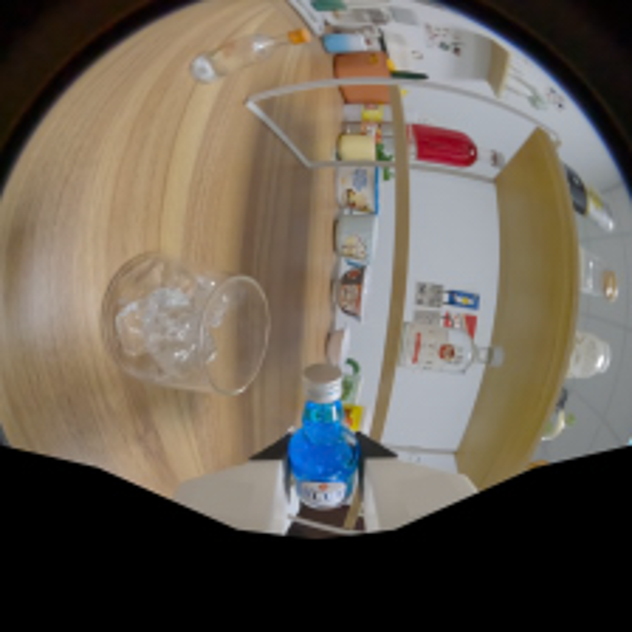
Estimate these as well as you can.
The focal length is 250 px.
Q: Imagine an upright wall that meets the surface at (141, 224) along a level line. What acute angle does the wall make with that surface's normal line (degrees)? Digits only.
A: 0
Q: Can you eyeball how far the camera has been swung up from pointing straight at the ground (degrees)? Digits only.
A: 73
